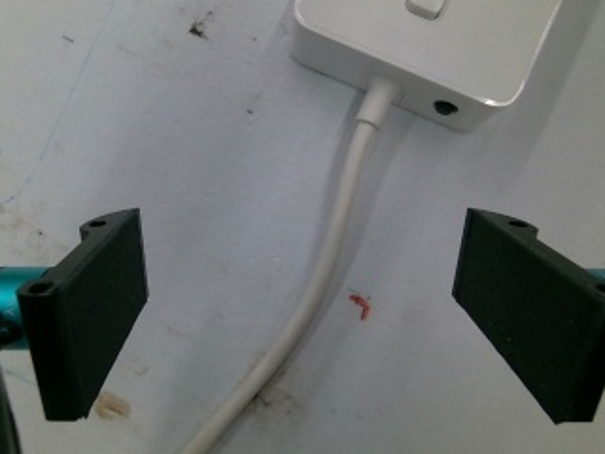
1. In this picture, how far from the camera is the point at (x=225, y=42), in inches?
about 6.9 in
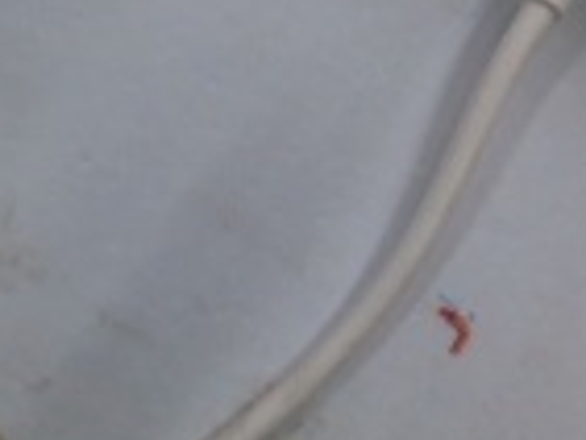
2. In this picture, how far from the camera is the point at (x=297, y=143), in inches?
about 8.1 in
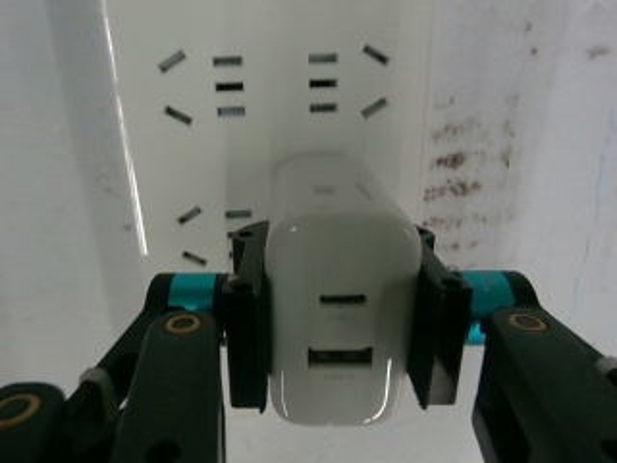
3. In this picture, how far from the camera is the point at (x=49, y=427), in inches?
about 2.0 in
